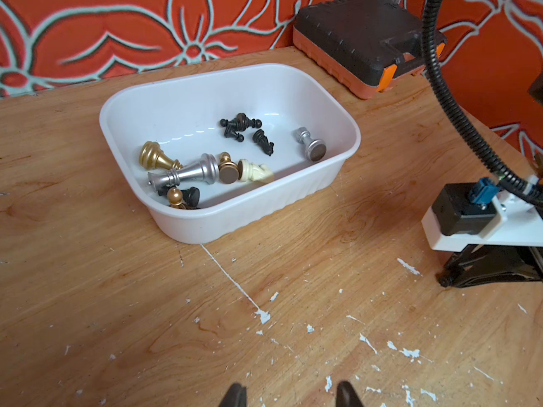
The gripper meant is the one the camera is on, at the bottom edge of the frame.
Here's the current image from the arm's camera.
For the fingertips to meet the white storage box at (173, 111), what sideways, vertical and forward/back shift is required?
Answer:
You'd move 12.9 cm left, 6.7 cm up and 27.4 cm forward.
